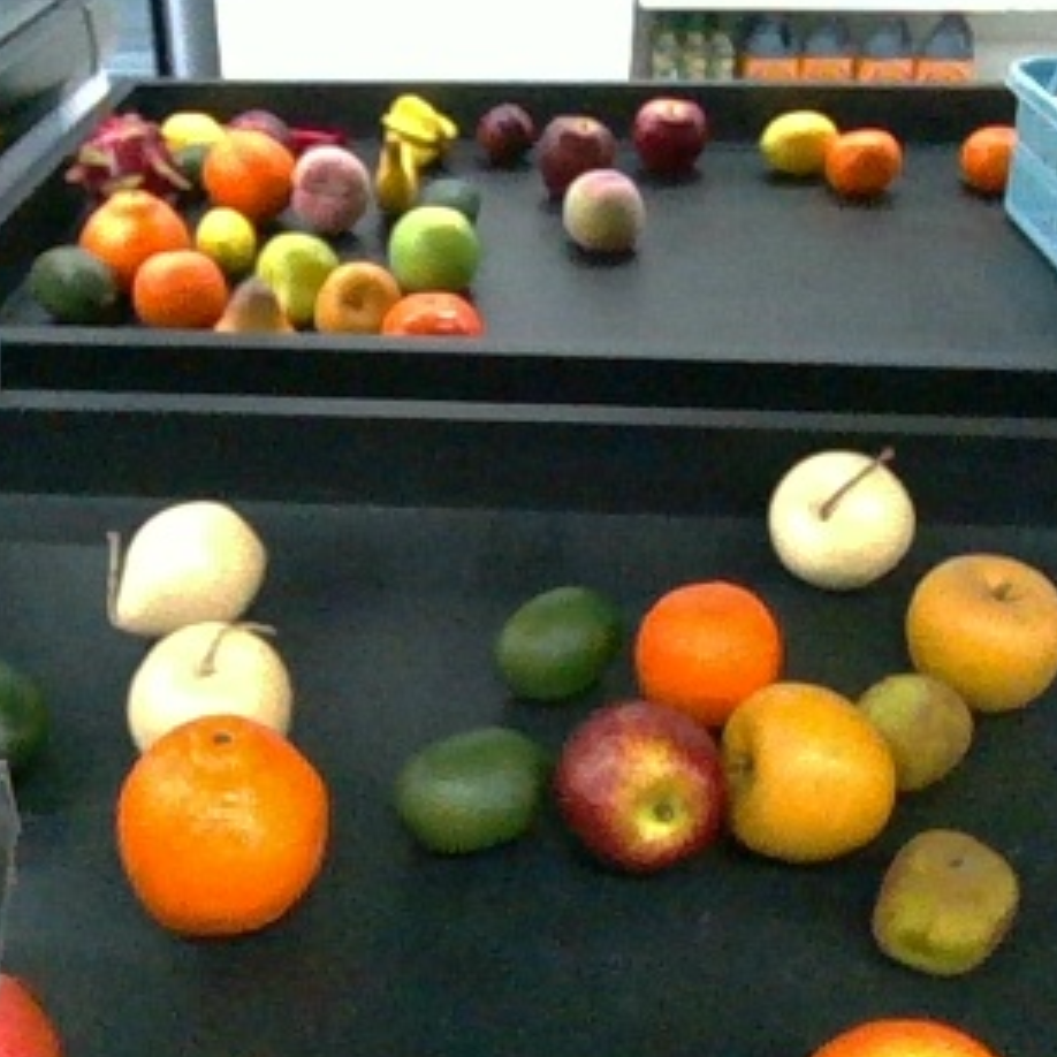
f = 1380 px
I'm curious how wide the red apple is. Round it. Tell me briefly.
The breadth of the red apple is about 8 centimetres.
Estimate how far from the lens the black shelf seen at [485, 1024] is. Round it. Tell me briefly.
The depth of the black shelf is 61 centimetres.
